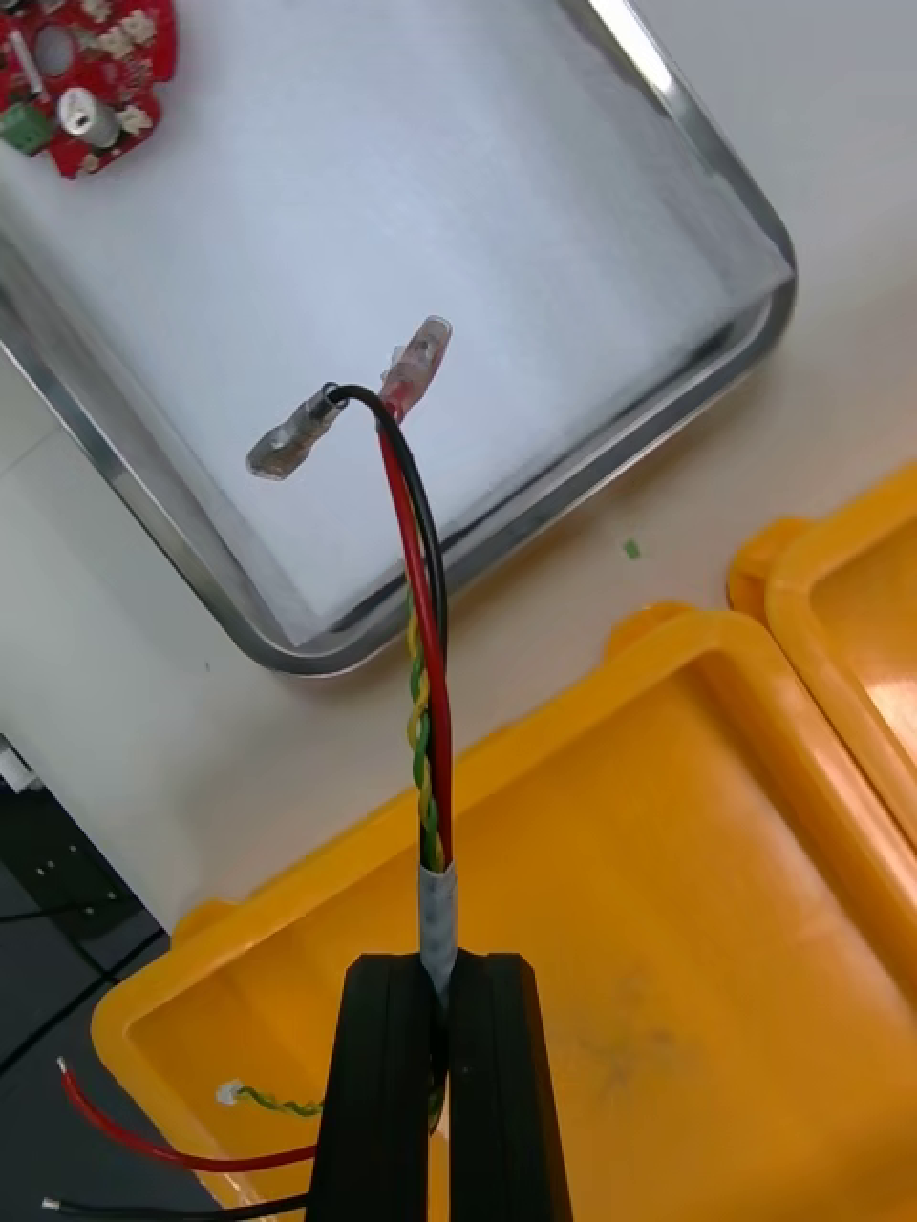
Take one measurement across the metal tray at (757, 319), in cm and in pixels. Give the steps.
True size ≈ 25.7 cm
Edge pixels: (95, 465), (658, 42)
Size in pixels = √((658 − 95)² + (465 − 42)²) = 704 px
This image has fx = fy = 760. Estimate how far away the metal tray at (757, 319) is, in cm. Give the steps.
Distance from the camera = focal length × true size / size in pixels = 760 × 25.7 / 704 = 27.7 cm
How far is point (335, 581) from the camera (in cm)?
32.5
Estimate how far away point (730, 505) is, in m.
0.313
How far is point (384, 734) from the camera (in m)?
0.337
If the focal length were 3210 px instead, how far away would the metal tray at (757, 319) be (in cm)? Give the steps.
Distance from the camera = focal length × true size / size in pixels = 3210 × 25.7 / 704 = 117.2 cm
